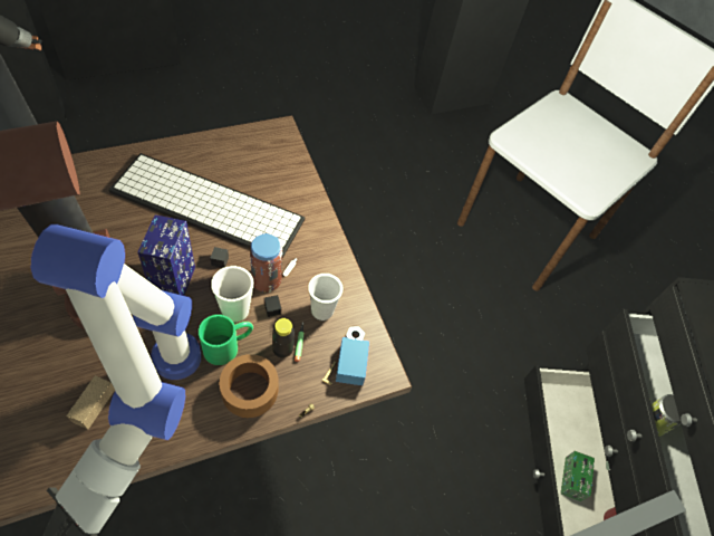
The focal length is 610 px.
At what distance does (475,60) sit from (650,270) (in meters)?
1.098

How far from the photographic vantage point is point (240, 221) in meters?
1.373

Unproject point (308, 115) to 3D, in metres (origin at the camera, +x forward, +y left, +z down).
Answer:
(2.610, 0.209, -0.656)

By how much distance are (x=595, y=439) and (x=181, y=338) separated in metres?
1.430

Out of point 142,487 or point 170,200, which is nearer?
point 170,200

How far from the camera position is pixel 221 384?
1.126 metres

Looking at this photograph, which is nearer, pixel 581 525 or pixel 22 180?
pixel 22 180

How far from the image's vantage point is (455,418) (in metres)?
1.936

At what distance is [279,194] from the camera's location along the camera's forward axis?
1.450 meters

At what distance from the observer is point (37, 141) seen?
76.2cm

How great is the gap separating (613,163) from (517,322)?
2.046 feet

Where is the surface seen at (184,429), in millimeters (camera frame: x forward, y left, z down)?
(1122, 319, 298)

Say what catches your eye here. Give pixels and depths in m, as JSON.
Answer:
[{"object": "block", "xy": [272, 306], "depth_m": 1.254}, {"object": "cup", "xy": [233, 288], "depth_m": 1.249}]

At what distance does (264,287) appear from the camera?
127.7cm

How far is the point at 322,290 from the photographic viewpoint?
127.1 cm

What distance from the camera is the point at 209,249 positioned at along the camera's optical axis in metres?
1.343

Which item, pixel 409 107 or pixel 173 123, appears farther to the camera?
pixel 409 107

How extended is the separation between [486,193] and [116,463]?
6.521ft
